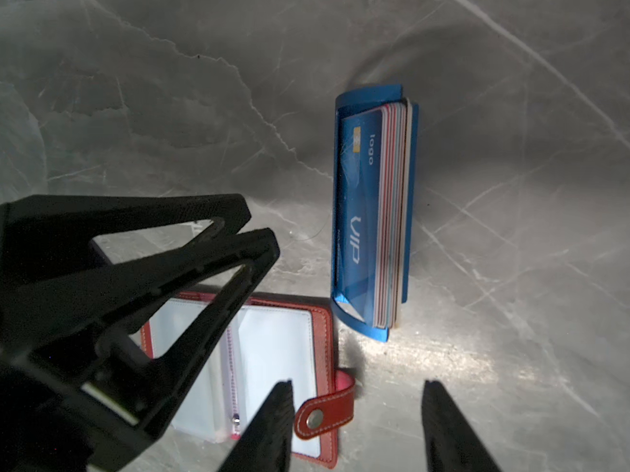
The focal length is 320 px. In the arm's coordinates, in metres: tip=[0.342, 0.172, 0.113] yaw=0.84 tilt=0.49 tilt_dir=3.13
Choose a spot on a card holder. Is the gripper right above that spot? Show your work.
Card holder: pixel (276, 343)
Going straight down, the gripper lands at: (392, 318)
Error right in the picture ≈ -0.088 m
Error up in the picture ≈ -0.045 m
Picture right, in the arm's axes = (cos(yaw), sin(yaw)) = (cos(0.84), sin(0.84)) = (0.667, 0.745)
Picture up, in the arm's axes = (-sin(yaw), cos(yaw)) = (-0.745, 0.667)
Move = error right × picture right + error up × picture up = -0.088 × (0.667, 0.745) + (-0.045) × (-0.745, 0.667) = (-0.025, -0.096) m
New position = tip + move = (0.342, 0.172) + (-0.025, -0.096) = (0.317, 0.076) m
Length of the move = √((-0.025)² + (-0.096)²) = 0.099 m
Lined up (within 0.02 m)? 0.099 ≥ 0.02, so no
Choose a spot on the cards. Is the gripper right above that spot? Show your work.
Cards: pixel (364, 204)
Going straight down, the gripper lands at: (392, 318)
Error right in the picture ≈ -0.014 m
Error up in the picture ≈ 0.048 m
Picture right, in the arm's axes = (cos(yaw), sin(yaw)) = (cos(0.84), sin(0.84)) = (0.667, 0.745)
Picture up, in the arm's axes = (-sin(yaw), cos(yaw)) = (-0.745, 0.667)
Move = error right × picture right + error up × picture up = -0.014 × (0.667, 0.745) + 0.048 × (-0.745, 0.667) = (-0.045, 0.022) m
New position = tip + move = (0.342, 0.172) + (-0.045, 0.022) = (0.297, 0.194) m
Length of the move = √((-0.045)² + 0.022²) = 0.050 m
Lined up (within 0.02 m)? 0.050 ≥ 0.02, so no
